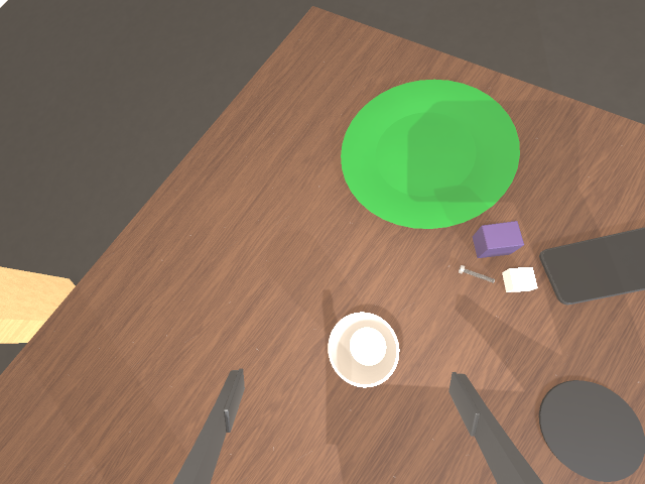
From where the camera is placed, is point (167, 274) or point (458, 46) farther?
point (458, 46)

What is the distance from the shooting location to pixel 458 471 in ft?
1.182

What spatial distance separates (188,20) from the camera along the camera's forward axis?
7.148 ft

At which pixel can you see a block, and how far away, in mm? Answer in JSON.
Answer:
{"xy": [498, 239], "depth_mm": 378}

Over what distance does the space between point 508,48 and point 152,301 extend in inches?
77.60

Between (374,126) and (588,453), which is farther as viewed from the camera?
(374,126)

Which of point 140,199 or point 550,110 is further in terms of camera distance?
point 140,199

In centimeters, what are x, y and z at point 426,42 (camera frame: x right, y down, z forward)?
(58.0, -110.7, 168.9)

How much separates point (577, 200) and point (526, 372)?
244 mm

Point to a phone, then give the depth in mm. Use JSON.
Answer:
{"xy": [597, 267], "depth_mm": 383}

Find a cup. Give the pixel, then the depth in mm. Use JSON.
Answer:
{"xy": [363, 349], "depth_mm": 417}

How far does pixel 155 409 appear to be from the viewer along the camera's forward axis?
18.02 inches

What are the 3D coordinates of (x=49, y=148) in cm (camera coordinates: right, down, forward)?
(-188.0, -64.3, 209.5)

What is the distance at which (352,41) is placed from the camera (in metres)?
0.584

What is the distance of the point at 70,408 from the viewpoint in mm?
488

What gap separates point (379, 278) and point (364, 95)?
0.331m

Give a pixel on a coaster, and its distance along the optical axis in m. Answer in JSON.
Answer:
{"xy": [592, 431], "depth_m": 0.342}

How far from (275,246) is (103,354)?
0.338 m

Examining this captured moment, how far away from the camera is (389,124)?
509 mm

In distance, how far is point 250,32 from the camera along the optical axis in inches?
79.10

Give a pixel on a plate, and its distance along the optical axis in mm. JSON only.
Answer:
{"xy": [430, 153], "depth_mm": 479}

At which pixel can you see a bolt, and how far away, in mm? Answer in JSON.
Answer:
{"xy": [487, 278], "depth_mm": 407}

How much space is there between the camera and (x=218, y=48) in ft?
6.659
